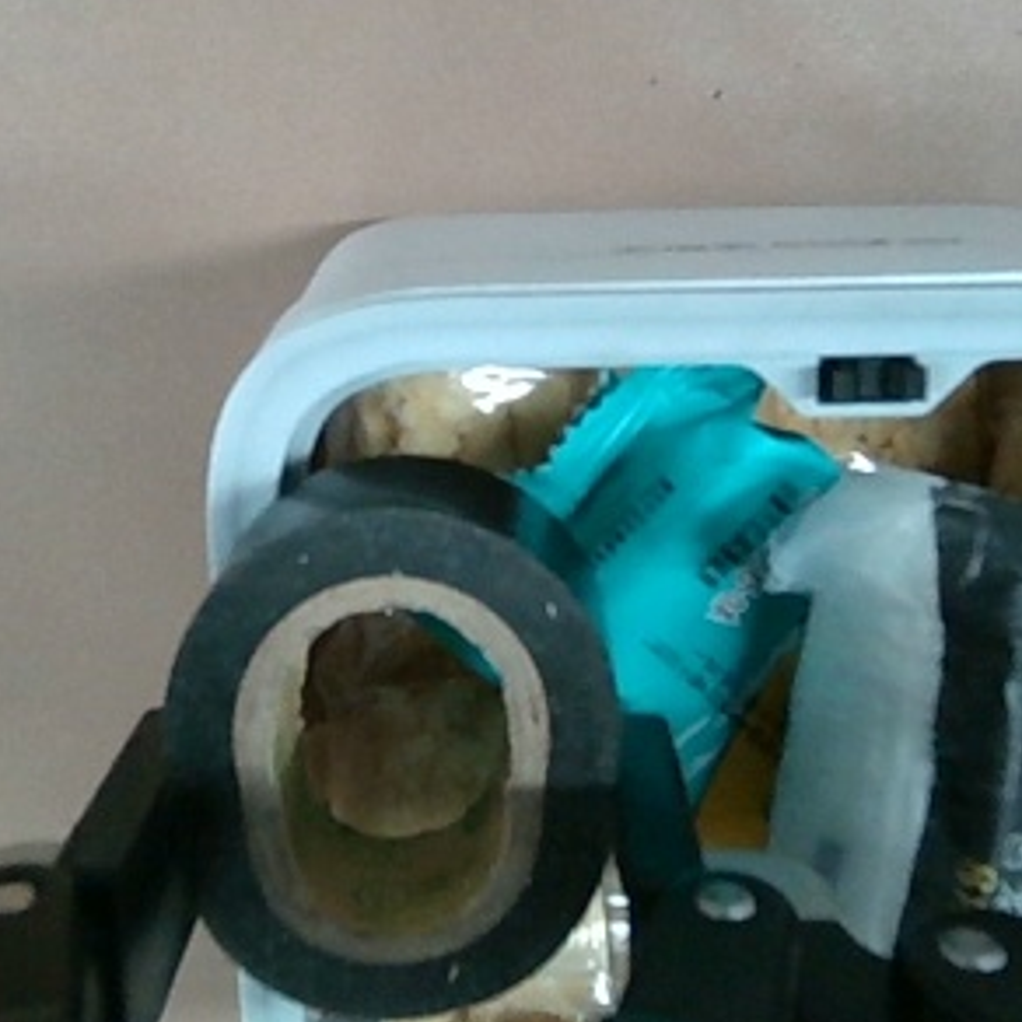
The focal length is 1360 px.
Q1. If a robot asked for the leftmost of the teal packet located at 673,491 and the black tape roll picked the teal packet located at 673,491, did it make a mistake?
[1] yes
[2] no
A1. 1

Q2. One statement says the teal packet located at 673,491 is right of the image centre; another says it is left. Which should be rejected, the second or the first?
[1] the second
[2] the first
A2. 1

